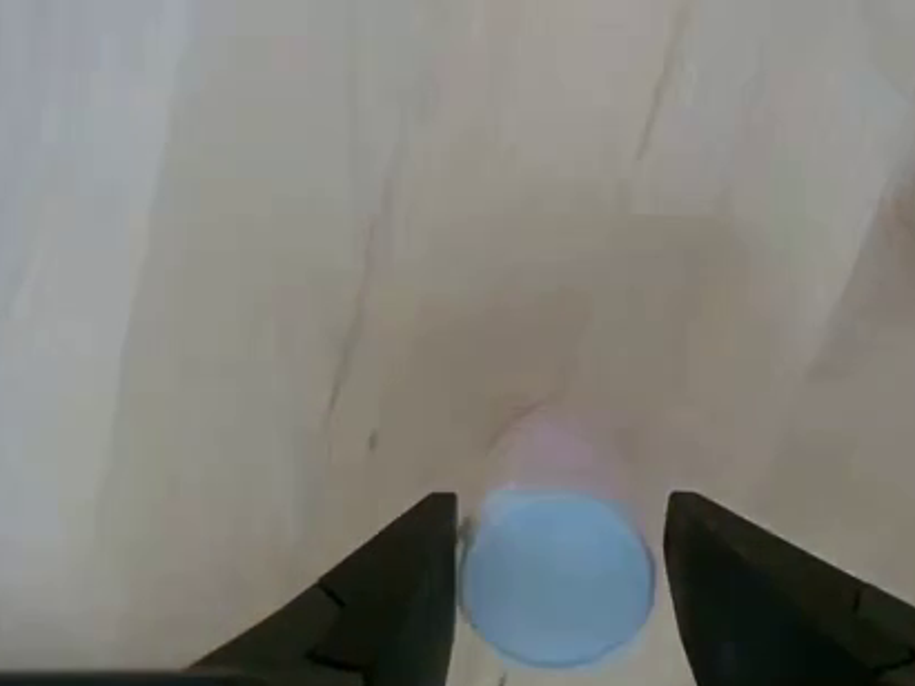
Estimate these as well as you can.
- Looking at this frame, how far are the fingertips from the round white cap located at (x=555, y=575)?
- ~0.017m
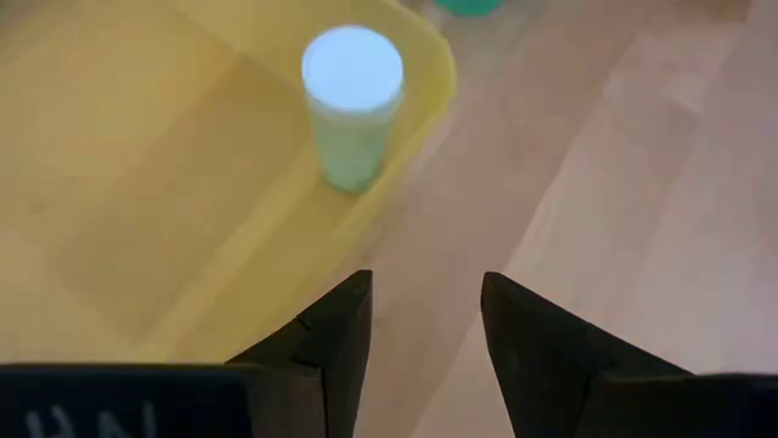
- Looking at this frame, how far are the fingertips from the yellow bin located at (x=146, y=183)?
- ~0.114m
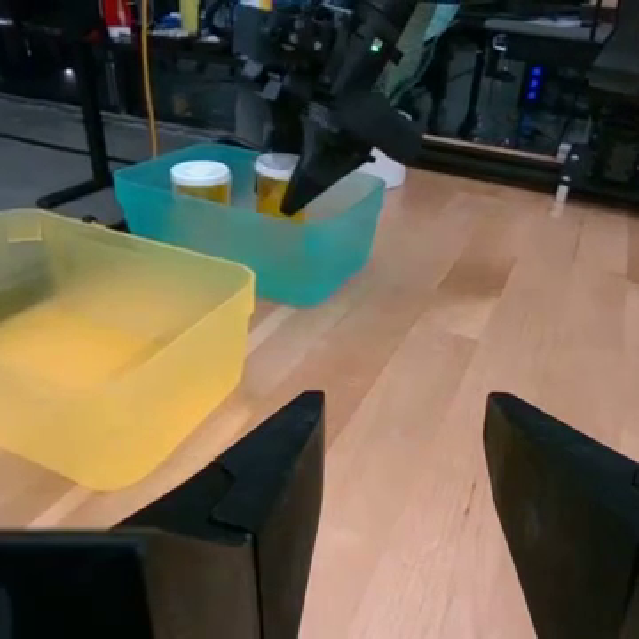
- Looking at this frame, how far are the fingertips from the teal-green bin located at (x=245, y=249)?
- ~0.312m
